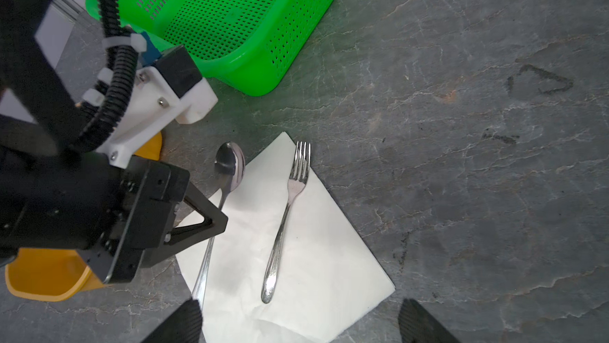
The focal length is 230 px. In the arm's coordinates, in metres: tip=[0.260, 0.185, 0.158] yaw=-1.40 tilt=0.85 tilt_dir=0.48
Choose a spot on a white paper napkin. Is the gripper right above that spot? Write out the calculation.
White paper napkin: at (334, 283)
Spot straight below the gripper: (346, 285)
Error right in the image ~ -0.012 m
Error up in the image ~ 0.001 m
Image right, in the arm's axes = (cos(yaw), sin(yaw)) = (cos(-1.40), sin(-1.40)) = (0.170, -0.985)
Image up, in the arm's axes = (-sin(yaw), cos(yaw)) = (0.985, 0.170)
Move = error right * image right + error up * image up = -0.012 * (0.170, -0.985) + 0.001 * (0.985, 0.170) = (-0.001, 0.012) m
Goal = tip + move = (0.260, 0.185) + (-0.001, 0.012) = (0.259, 0.197) m
Distance to move = sqrt((-0.001)**2 + 0.012**2) = 0.012 m
Lined up (within 0.02 m)? 0.012 < 0.02, so yes
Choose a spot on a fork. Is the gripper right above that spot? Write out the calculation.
Fork: at (297, 181)
Spot straight below the gripper: (346, 285)
Error right in the image ~ -0.047 m
Error up in the image ~ 0.103 m
Image right, in the arm's axes = (cos(yaw), sin(yaw)) = (cos(-1.40), sin(-1.40)) = (0.170, -0.985)
Image up, in the arm's axes = (-sin(yaw), cos(yaw)) = (0.985, 0.170)
Move = error right * image right + error up * image up = -0.047 * (0.170, -0.985) + 0.103 * (0.985, 0.170) = (0.093, 0.064) m
Goal = tip + move = (0.260, 0.185) + (0.093, 0.064) = (0.353, 0.249) m
Distance to move = sqrt(0.093**2 + 0.064**2) = 0.113 m
Lined up (within 0.02 m)? 0.113 >= 0.02, so no
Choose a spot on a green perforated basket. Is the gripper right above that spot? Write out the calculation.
Green perforated basket: at (244, 25)
Spot straight below the gripper: (346, 285)
Error right in the image ~ -0.131 m
Error up in the image ~ 0.352 m
Image right, in the arm's axes = (cos(yaw), sin(yaw)) = (cos(-1.40), sin(-1.40)) = (0.170, -0.985)
Image up, in the arm's axes = (-sin(yaw), cos(yaw)) = (0.985, 0.170)
Move = error right * image right + error up * image up = -0.131 * (0.170, -0.985) + 0.352 * (0.985, 0.170) = (0.324, 0.189) m
Goal = tip + move = (0.260, 0.185) + (0.324, 0.189) = (0.584, 0.374) m
Distance to move = sqrt(0.324**2 + 0.189**2) = 0.375 m
Lined up (within 0.02 m)? 0.375 >= 0.02, so no
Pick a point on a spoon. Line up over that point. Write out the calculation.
Spoon: at (230, 159)
Spot straight below the gripper: (346, 285)
Error right in the image ~ -0.092 m
Error up in the image ~ 0.107 m
Image right, in the arm's axes = (cos(yaw), sin(yaw)) = (cos(-1.40), sin(-1.40)) = (0.170, -0.985)
Image up, in the arm's axes = (-sin(yaw), cos(yaw)) = (0.985, 0.170)
Move = error right * image right + error up * image up = -0.092 * (0.170, -0.985) + 0.107 * (0.985, 0.170) = (0.090, 0.109) m
Goal = tip + move = (0.260, 0.185) + (0.090, 0.109) = (0.350, 0.294) m
Distance to move = sqrt(0.090**2 + 0.109**2) = 0.141 m
Lined up already (within 0.02 m)? 0.141 >= 0.02, so no
